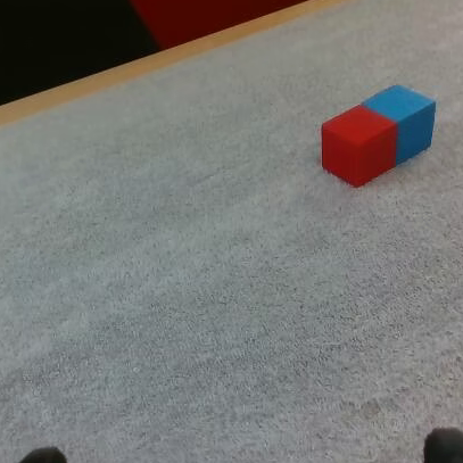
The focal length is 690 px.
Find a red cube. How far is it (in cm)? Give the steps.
Position in the image: (361, 137)
Opposite edges: (359, 106), (359, 185)
Size in pixels = 185 - 106 = 79 px
Real size ≈ 6.2 cm
Depth = focal length * real size / size in pixels = 690 * 6.2 / 79 = 54.2 cm
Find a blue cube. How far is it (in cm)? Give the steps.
Position in the image: (402, 105)
Opposite edges: (391, 88), (425, 149)
Size in pixels = sqrt((425 - 391)^2 + (149 - 88)^2) = 70 px
Real size ≈ 5.4 cm
Depth = focal length * real size / size in pixels = 690 * 5.4 / 70 = 53.2 cm
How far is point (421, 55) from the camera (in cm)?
66.0
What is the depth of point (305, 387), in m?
0.396
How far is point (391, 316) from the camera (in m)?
0.427
